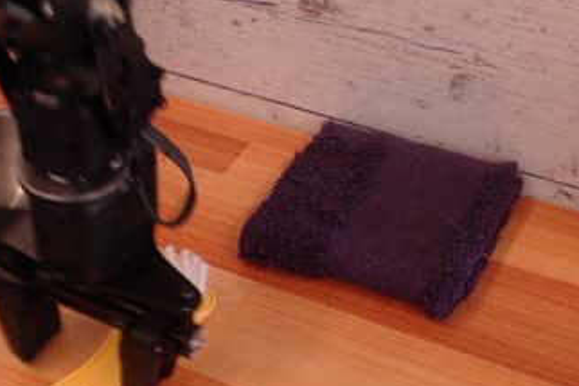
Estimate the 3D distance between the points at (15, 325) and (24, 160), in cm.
9.3
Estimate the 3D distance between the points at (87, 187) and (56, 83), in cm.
3.7
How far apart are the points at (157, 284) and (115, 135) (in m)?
0.065
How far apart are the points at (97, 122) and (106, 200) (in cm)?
3.5
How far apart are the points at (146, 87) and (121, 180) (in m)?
0.034
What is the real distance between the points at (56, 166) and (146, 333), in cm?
7.3
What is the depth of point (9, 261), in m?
0.435
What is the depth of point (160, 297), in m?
0.404
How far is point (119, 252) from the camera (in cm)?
41.4
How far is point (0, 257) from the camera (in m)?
0.436
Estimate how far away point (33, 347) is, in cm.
46.4
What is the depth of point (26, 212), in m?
0.434
